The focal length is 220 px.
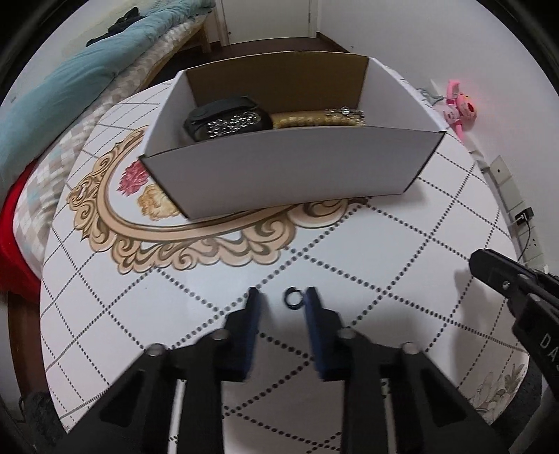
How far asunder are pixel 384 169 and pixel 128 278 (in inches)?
7.98

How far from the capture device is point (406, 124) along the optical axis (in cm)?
12.5

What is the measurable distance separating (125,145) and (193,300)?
21.9 centimetres

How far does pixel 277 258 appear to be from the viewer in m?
0.139

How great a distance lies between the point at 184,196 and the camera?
0.406ft

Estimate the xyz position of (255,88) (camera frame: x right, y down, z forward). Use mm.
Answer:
(-24, -139, 165)

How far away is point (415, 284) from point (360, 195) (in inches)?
3.07

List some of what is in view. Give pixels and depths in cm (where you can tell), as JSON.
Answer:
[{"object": "white cardboard box", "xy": [297, 167], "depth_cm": 11.6}, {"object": "black band", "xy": [227, 115]}, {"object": "white patterned table", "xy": [384, 251], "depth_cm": 13.8}, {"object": "small black ring", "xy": [293, 299]}]

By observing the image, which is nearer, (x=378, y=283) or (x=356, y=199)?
(x=378, y=283)

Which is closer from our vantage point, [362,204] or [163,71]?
[362,204]

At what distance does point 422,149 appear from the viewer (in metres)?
0.106

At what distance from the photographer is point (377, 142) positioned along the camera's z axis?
0.331ft

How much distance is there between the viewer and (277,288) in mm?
131

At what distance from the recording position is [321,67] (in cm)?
14.9

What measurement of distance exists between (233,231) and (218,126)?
0.245ft

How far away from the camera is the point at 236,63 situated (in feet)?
0.450

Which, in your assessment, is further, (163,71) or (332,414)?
(163,71)

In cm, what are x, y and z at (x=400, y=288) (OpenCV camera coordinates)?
(8.1, 3.5, 12.8)
